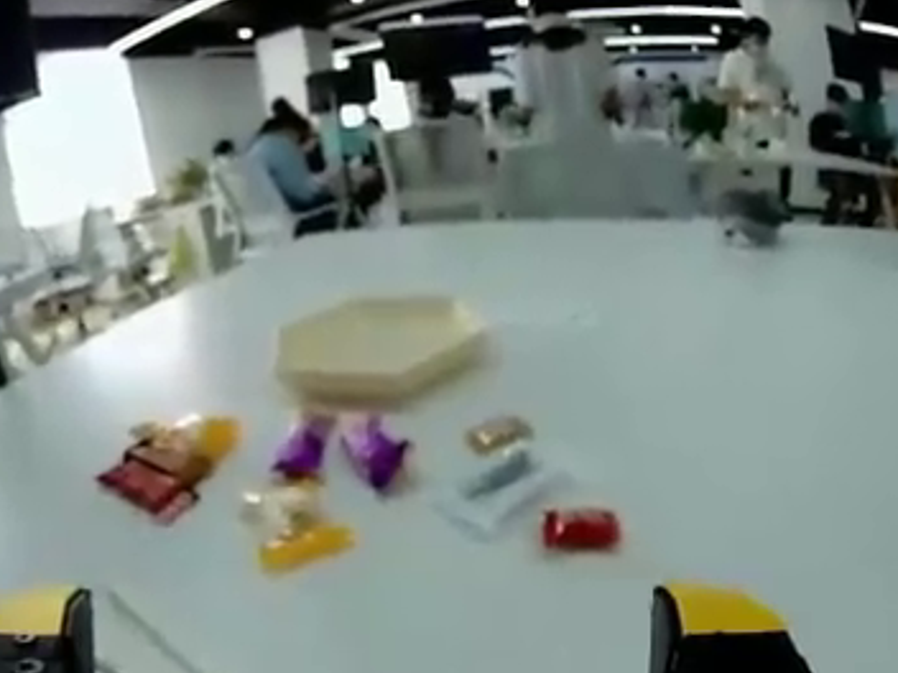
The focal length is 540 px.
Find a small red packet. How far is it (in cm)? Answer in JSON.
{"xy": [580, 531], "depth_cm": 25.9}
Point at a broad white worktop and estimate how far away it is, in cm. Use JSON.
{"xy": [822, 401], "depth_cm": 31.6}
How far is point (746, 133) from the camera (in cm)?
238.2
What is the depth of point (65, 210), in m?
4.449
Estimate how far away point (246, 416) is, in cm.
47.0
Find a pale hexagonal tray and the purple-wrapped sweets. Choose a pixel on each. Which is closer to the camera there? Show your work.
Pale hexagonal tray: pixel (378, 345), depth ≈ 55.5 cm
Purple-wrapped sweets: pixel (381, 460), depth ≈ 34.2 cm
Depths: 34.2 < 55.5
Closer: purple-wrapped sweets
